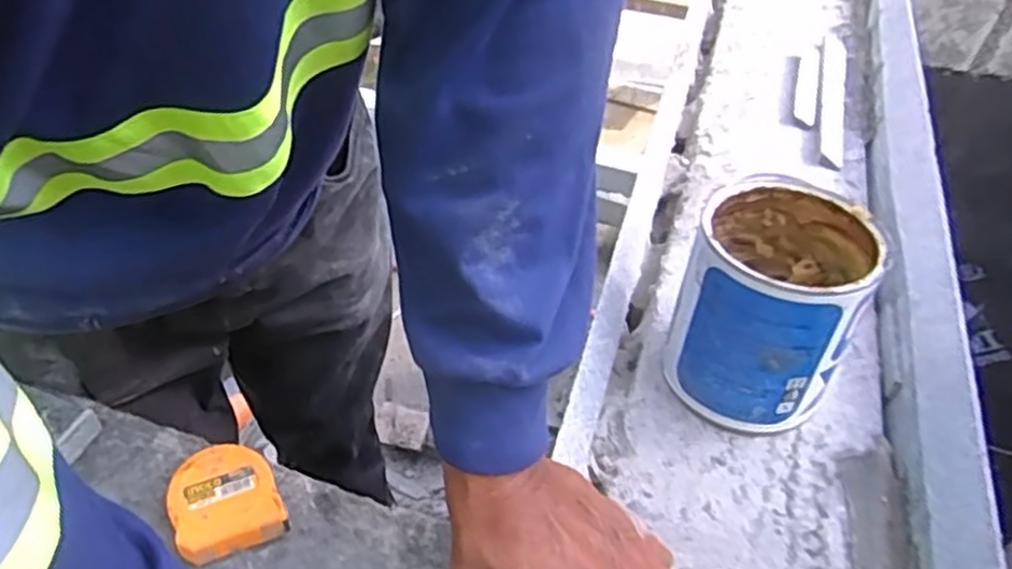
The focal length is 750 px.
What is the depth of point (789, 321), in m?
0.418
